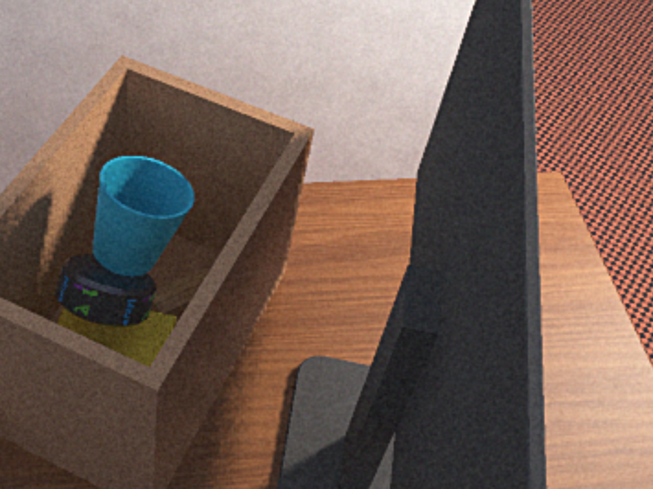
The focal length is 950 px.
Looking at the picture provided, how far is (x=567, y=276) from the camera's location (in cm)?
108.8

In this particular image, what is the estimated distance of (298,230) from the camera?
1068 millimetres

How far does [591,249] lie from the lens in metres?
1.119

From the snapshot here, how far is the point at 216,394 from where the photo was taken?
0.915 m

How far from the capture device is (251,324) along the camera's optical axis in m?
0.950

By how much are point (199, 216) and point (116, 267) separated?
191mm

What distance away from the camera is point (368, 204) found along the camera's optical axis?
1.108 m

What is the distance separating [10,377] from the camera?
2.491 ft

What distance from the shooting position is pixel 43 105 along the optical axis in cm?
140.5

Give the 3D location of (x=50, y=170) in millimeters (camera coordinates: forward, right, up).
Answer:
(798, -238, 64)

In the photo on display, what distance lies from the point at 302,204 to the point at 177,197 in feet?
0.924

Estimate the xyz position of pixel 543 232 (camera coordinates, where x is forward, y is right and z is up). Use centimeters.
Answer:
(112.3, 24.7, 1.5)

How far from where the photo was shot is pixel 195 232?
1015 millimetres

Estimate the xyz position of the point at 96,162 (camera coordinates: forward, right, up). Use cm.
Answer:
(89.1, -22.0, 7.8)
